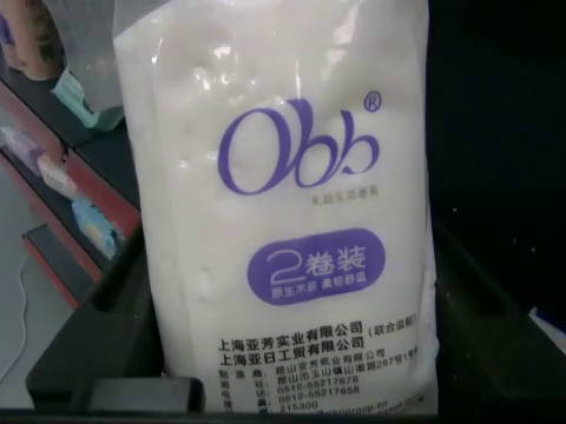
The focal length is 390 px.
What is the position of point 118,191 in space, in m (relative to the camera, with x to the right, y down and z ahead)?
(-0.234, -0.029, 0.532)

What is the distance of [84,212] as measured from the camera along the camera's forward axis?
94.0cm

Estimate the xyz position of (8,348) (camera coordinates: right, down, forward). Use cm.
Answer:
(-94.9, 47.3, 125.2)

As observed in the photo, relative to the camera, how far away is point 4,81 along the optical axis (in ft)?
2.483

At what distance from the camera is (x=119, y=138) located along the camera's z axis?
24.92 inches

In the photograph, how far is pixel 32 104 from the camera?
2.295 feet

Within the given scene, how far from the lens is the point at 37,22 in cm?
69.2

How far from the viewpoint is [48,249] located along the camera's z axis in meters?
1.414

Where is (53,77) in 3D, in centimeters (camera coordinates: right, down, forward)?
(-47.8, -28.3, 76.3)

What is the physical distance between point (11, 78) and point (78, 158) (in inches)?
14.60

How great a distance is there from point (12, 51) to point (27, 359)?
100.5 centimetres

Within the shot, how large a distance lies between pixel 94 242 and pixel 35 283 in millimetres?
756

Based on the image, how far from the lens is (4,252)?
1541mm

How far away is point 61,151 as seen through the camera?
61.3 cm

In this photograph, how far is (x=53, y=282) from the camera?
1.345m
